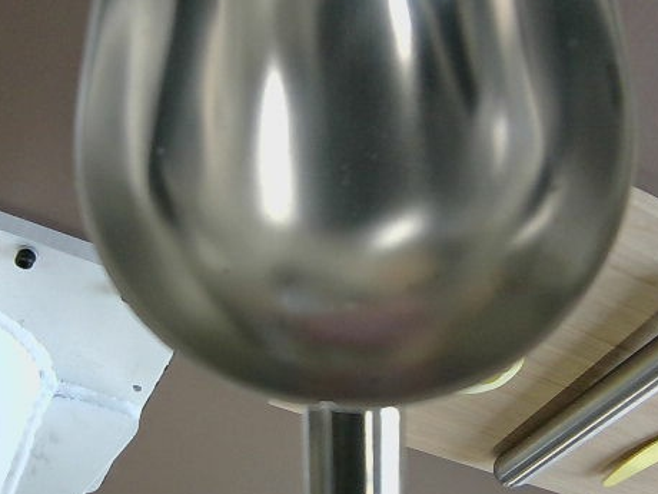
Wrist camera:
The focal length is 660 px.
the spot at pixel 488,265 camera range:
11.1 centimeters.
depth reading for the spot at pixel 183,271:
10.0 centimeters.
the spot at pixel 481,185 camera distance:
12.3 centimeters.
